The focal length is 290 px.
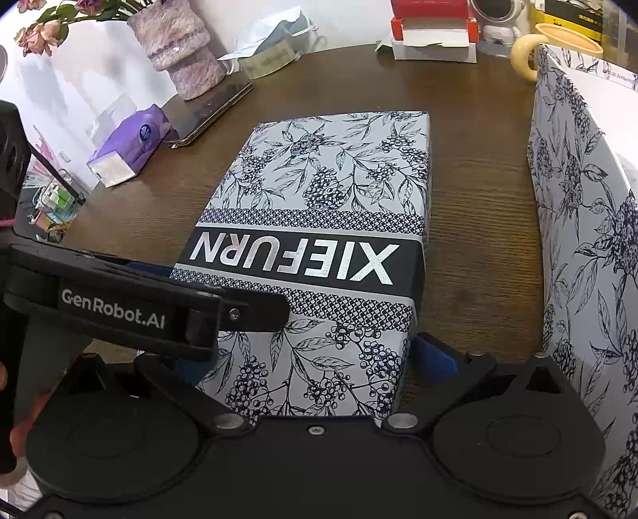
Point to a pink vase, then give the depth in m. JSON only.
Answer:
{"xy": [179, 52], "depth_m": 0.418}

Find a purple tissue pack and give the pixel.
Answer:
(127,144)

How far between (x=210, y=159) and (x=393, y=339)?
371 mm

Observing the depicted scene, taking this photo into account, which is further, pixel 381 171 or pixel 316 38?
pixel 316 38

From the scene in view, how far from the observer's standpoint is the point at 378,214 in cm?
15.2

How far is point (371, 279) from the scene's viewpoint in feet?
0.446

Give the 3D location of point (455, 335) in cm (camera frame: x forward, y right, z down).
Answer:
(17.4, 8.6, 3.7)

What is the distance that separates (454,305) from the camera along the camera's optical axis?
0.185 meters

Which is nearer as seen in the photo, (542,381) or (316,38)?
(542,381)

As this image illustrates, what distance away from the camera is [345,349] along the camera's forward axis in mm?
124

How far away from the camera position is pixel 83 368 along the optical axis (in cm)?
6.8

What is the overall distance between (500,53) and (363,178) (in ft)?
1.353

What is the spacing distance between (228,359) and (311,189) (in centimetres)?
10.7

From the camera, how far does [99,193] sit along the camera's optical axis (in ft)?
1.620

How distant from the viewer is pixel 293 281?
14.8cm

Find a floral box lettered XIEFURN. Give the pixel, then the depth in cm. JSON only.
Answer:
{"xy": [331, 192], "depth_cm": 17.0}

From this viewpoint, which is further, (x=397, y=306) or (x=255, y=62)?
(x=255, y=62)

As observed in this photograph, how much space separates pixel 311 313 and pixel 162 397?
0.262 feet

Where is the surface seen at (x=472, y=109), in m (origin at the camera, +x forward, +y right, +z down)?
(0.280, 0.179, -0.194)

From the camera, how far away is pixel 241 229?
0.177 meters
